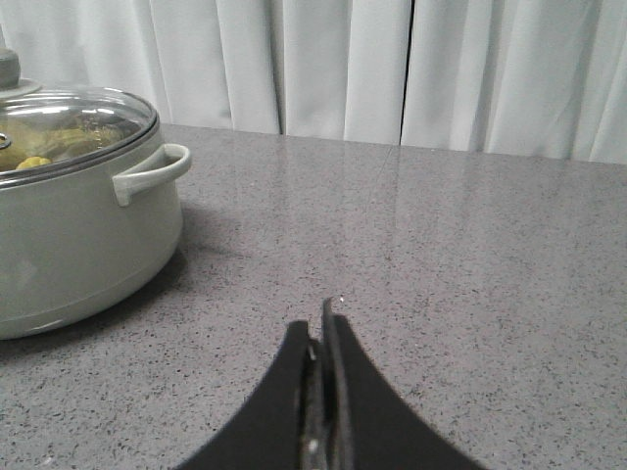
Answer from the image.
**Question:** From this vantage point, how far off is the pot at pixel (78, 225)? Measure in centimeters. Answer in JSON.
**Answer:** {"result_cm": 34.2}

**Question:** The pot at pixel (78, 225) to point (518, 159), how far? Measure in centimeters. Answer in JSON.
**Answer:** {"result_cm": 60.0}

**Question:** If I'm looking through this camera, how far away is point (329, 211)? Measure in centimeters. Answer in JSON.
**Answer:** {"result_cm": 56.8}

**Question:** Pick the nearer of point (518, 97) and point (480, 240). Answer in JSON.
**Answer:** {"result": "point (480, 240)"}

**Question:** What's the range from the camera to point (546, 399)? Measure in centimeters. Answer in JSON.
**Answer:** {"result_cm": 32.6}

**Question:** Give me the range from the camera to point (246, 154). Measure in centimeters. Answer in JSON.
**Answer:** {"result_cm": 73.2}

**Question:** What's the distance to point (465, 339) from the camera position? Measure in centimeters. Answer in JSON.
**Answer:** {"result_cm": 37.7}

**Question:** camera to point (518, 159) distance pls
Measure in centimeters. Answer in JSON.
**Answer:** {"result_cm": 70.7}

